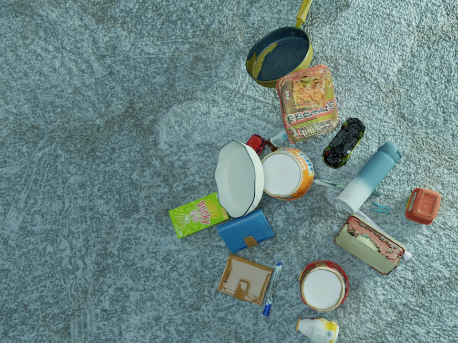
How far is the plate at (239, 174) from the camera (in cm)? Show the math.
Opposite edges: (233, 140), (244, 216)
Physical span across the view ~ 20.4 cm
Apparent span = sqrt((244 - 233)**2 + (216 - 140)**2) = 77 px
Focal length ~ 440 px
Distance = focal length * physical span / apparent span = 440 * 20.4 / 77 = 116.6 cm
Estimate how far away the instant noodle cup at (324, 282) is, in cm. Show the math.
Opposite edges: (324, 259), (324, 311)
Physical span across the view ~ 13.4 cm
Apparent span = 311 - 259 = 52 px
Distance = focal length * physical span / apparent span = 440 * 13.4 / 52 = 113.4 cm
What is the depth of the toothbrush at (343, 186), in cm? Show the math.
Opposite edges: (313, 180), (381, 194)
Physical span across the view ~ 19.3 cm
Apparent span = sqrt((381 - 313)**2 + (194 - 180)**2) = 69 px
Distance = focal length * physical span / apparent span = 440 * 19.3 / 69 = 123.1 cm
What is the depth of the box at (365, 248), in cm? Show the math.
Opposite edges: (342, 226), (398, 263)
Physical span across the view ~ 17.5 cm
Apparent span = sqrt((398 - 342)**2 + (263 - 226)**2) = 67 px
Distance = focal length * physical span / apparent span = 440 * 17.5 / 67 = 114.9 cm
